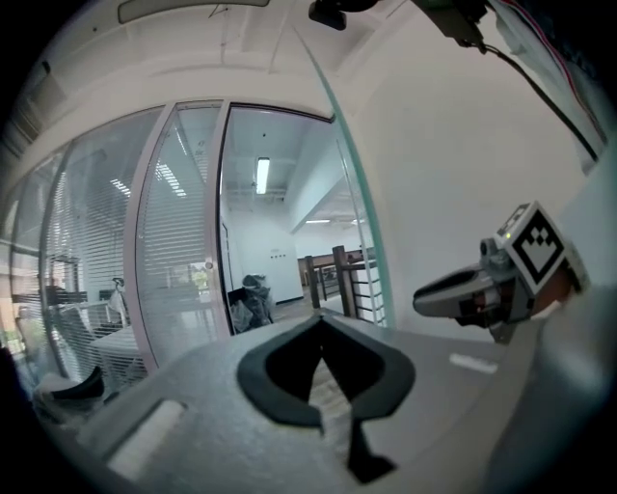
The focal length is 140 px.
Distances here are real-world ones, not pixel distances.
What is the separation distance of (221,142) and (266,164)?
1.774 metres

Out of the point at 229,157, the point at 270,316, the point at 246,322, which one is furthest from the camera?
the point at 229,157

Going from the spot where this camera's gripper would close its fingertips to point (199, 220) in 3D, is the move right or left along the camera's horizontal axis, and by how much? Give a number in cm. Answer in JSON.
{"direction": "left", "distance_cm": 51.7}

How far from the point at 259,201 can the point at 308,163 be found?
2.396 m

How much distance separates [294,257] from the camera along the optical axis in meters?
4.298

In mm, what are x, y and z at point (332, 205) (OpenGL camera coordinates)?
(533, 1043, -3998)

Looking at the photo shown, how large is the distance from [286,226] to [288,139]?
2.478 metres

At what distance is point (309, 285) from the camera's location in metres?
3.085

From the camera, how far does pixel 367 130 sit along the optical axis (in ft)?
3.356

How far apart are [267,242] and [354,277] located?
3.047 metres

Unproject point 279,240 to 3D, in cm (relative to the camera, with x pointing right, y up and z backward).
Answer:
(-102.1, 6.5, -426.7)

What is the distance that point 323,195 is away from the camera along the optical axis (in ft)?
7.251

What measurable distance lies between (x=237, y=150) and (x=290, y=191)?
169.0 cm

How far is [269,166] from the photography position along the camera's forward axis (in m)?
3.167

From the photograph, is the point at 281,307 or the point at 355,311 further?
the point at 281,307

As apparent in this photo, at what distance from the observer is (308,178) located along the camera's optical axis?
2.650m

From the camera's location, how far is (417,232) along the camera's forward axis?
0.793 m

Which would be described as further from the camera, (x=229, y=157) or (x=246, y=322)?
(x=229, y=157)

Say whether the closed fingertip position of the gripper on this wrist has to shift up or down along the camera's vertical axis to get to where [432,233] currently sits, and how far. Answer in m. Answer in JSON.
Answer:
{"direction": "up", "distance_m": 0.105}

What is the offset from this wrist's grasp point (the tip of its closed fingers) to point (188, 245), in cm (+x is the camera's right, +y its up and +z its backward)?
(-54.7, 4.2, -40.4)

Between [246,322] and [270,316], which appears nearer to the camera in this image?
[246,322]

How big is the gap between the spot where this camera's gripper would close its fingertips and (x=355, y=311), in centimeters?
193.5

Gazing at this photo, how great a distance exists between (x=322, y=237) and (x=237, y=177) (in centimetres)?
298.6

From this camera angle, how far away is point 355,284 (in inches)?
69.67

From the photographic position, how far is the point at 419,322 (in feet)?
2.549

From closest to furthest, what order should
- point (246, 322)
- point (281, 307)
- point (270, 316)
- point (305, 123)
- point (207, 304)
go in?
1. point (207, 304)
2. point (246, 322)
3. point (270, 316)
4. point (305, 123)
5. point (281, 307)

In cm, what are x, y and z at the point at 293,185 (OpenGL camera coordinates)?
(-50.4, 147.0, -355.9)
